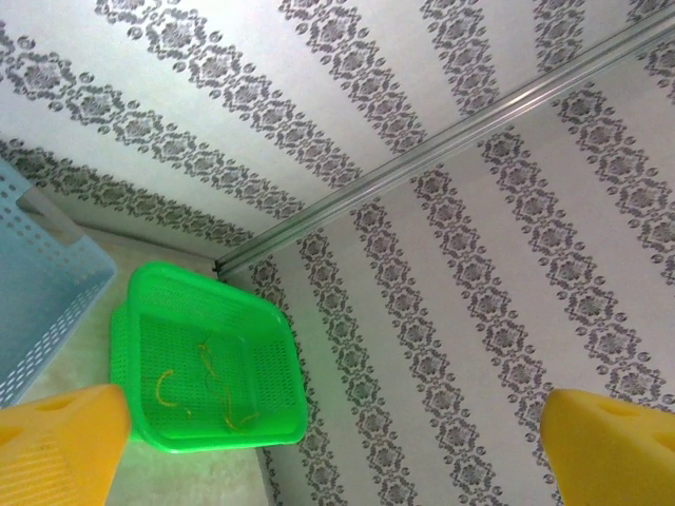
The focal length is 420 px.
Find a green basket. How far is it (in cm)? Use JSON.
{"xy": [205, 366], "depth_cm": 72.3}
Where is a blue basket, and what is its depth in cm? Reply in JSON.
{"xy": [53, 279], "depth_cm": 54.7}
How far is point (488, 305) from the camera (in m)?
0.689
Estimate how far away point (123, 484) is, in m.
0.521
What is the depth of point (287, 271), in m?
0.888
